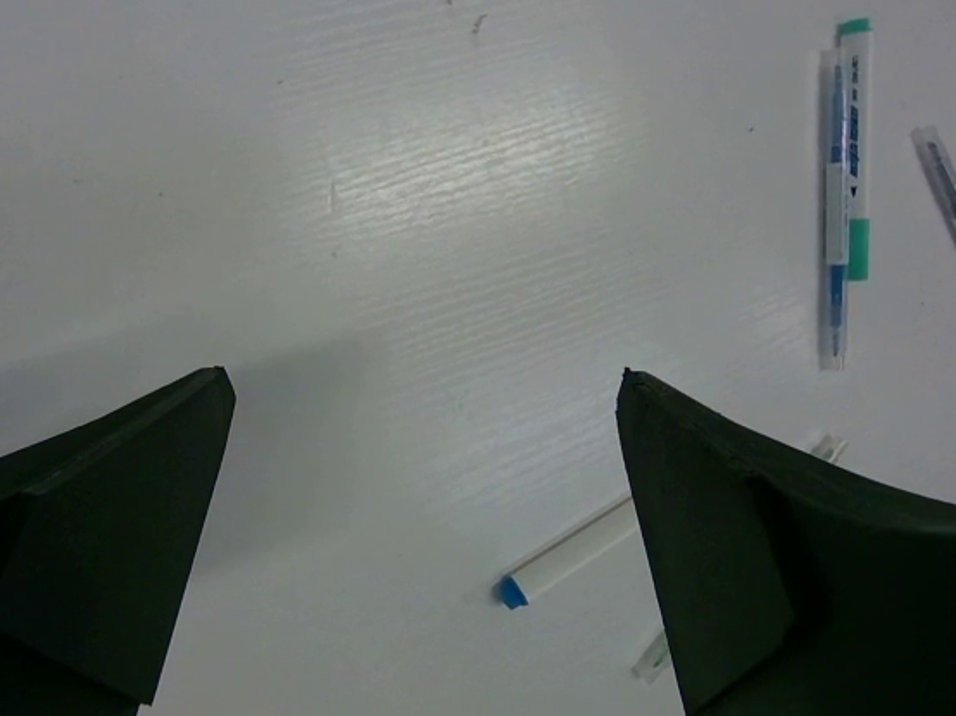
Query: Suppose you tipped the photo onto its side so its top edge faced right. Which of the teal-capped pen near 851,149 or the blue-capped pen near 572,552 would sit nearer the right edge?
Result: The teal-capped pen.
Query: If a cover slid in from the right edge of the image, would the teal-capped pen near 851,149 be hidden before or after the blue-capped pen near 572,552?
Result: Before.
Query: Suppose the blue-capped pen near 572,552 and the teal-capped pen near 851,149 swapped positions. From the camera's view, which side of the teal-capped pen near 851,149 would the blue-capped pen near 572,552 sit on, left or right?
Result: Right.
Query: Suppose the gripper picks items starting from the bottom of the frame and working up. Which of the teal-capped pen near 851,149 or the blue-capped pen near 572,552 does it pick second?
Result: The teal-capped pen.
